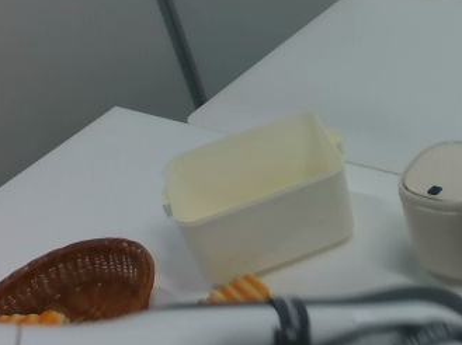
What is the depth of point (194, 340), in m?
0.481
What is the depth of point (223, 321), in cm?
51.3
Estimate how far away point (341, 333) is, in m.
0.554
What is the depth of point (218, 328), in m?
0.505
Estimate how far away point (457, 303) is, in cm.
57.9
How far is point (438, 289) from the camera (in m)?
0.589
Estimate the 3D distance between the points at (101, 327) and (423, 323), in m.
0.206
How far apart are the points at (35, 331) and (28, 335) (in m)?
0.007
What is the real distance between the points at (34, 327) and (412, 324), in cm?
23.5
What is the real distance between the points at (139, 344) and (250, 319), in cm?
9.5
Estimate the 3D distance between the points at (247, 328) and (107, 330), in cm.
9.9
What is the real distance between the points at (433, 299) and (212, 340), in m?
0.158
